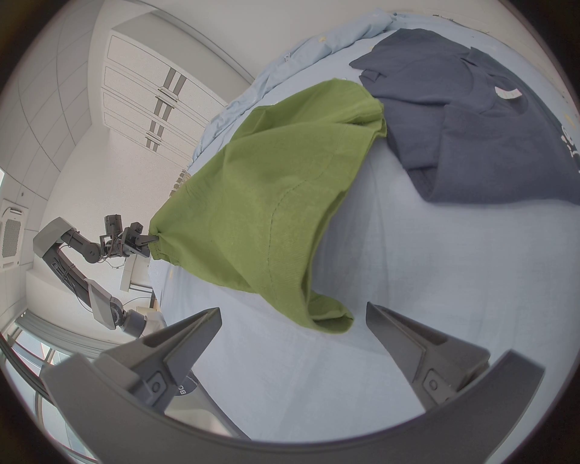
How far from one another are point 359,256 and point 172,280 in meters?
0.50

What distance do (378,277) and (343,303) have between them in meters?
0.03

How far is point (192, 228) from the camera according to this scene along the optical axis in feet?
0.75

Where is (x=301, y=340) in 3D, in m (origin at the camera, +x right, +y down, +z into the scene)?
(0.010, 0.088, 0.111)

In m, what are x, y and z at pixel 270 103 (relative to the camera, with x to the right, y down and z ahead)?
(-0.060, -0.418, 0.416)

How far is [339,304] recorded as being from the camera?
99 millimetres

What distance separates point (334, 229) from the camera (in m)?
0.13

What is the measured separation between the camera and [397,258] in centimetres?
9.1

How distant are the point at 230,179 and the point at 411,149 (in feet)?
0.50

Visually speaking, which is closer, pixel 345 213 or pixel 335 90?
pixel 345 213

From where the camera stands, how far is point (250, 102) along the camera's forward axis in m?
0.57

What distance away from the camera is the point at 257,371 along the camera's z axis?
0.12 m

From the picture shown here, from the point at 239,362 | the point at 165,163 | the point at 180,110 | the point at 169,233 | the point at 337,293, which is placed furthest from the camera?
the point at 165,163

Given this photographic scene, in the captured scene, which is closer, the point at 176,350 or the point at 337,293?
the point at 176,350

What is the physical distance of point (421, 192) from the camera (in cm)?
8.8

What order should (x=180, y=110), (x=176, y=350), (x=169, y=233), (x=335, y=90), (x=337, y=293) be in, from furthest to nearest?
(x=180, y=110) > (x=169, y=233) > (x=335, y=90) > (x=337, y=293) > (x=176, y=350)

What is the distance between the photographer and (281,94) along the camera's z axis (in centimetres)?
39.2

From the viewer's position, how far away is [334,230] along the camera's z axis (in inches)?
5.11

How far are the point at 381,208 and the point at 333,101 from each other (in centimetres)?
19.8

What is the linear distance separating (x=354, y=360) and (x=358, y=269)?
65 millimetres

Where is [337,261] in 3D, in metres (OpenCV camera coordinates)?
(0.038, 0.023, 0.118)

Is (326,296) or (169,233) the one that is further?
(169,233)

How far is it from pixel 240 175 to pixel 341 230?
0.304ft
